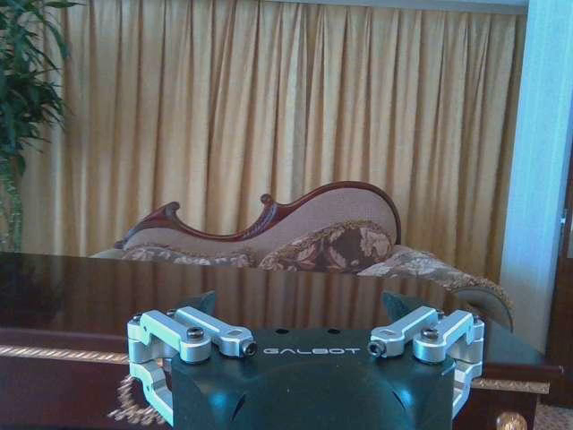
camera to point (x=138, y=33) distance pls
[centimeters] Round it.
255
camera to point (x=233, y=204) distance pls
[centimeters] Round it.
265
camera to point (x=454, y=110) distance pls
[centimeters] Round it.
260
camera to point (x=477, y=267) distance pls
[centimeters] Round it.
270
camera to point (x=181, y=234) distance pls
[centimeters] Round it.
211
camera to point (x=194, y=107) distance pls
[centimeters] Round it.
259
